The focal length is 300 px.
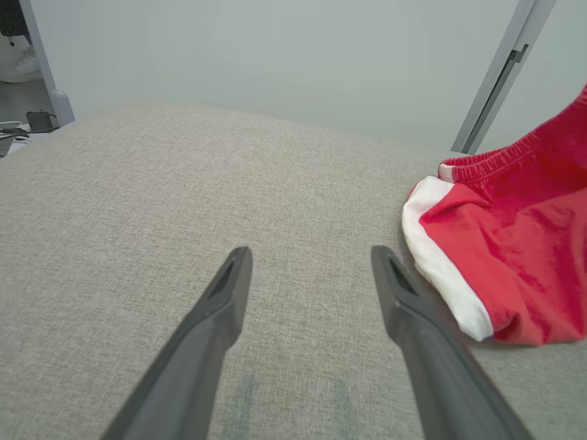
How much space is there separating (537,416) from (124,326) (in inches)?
8.94

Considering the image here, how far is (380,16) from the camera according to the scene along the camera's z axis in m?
0.536

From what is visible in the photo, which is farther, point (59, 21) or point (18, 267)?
point (59, 21)

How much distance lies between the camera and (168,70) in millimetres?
650

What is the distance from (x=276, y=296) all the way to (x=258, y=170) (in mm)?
142

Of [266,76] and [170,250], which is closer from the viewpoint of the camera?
[170,250]

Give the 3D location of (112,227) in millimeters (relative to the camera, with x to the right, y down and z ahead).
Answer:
(-126, 5, 220)

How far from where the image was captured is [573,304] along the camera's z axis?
180 millimetres

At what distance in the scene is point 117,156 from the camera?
0.971 feet

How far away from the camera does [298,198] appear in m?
0.262

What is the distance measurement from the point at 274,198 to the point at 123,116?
25.4cm

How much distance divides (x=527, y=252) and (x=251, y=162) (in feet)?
0.806

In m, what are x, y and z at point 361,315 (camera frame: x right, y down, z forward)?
(0.041, 0.058, 0.183)

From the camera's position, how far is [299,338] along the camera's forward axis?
17.0cm

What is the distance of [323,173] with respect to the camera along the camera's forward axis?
11.88 inches

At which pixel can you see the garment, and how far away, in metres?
[539, 245], 0.202 metres

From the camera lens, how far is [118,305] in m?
0.178

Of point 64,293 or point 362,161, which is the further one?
point 362,161
